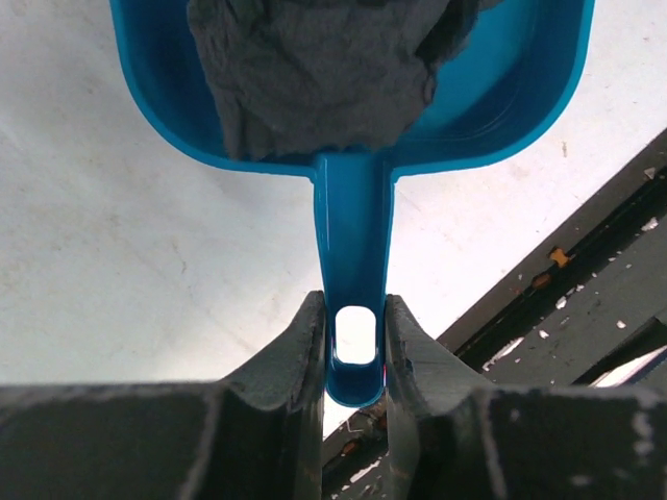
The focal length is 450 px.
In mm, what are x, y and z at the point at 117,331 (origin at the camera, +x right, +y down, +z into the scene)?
(-104, 39, 223)

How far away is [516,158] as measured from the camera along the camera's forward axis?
19.3 cm

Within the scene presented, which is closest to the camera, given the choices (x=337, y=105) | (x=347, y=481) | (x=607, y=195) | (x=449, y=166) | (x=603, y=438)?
(x=603, y=438)

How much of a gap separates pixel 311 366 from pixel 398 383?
19 millimetres

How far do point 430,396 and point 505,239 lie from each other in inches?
5.98

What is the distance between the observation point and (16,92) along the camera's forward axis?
19.5 cm

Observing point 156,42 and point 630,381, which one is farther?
point 630,381

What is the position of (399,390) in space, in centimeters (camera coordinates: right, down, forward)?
(1.1, 2.3, 7.3)

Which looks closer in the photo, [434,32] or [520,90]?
[434,32]

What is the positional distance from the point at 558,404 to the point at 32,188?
0.23 meters

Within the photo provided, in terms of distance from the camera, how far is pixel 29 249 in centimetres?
21.4

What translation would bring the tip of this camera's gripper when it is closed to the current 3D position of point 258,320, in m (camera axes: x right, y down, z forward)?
(-0.045, 0.015, 0.069)

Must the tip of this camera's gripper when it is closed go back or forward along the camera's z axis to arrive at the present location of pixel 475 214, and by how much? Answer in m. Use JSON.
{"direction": "forward", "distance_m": 0.051}

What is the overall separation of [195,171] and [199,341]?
8.2 cm

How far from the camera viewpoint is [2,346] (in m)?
0.23

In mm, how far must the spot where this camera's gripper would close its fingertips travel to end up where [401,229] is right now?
65

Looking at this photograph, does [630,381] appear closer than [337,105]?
No

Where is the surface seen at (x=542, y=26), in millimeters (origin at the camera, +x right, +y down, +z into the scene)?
(58, -62, 120)

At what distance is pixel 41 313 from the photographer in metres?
0.22

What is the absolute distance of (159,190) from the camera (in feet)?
0.67

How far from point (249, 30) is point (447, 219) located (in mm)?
139

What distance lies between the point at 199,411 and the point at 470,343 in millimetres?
205

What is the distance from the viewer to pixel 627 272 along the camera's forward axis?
0.662ft

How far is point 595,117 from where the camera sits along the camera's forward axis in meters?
0.19

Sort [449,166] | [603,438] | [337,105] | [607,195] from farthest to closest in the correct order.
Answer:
[607,195] → [449,166] → [337,105] → [603,438]

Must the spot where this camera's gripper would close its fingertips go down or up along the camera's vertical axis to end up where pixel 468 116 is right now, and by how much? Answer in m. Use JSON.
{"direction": "up", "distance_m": 0.058}

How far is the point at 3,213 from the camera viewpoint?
0.687 ft
